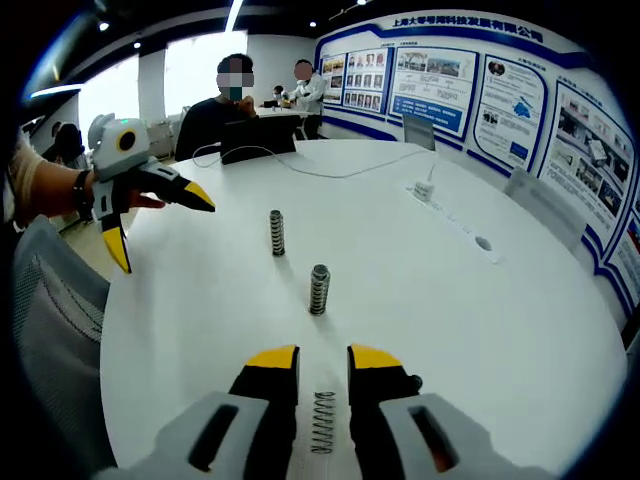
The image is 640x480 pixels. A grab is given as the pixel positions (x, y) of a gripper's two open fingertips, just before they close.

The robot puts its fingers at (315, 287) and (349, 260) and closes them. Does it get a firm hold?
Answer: No

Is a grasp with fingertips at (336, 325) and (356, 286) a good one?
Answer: No

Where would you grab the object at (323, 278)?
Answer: [[298, 291], [340, 296]]

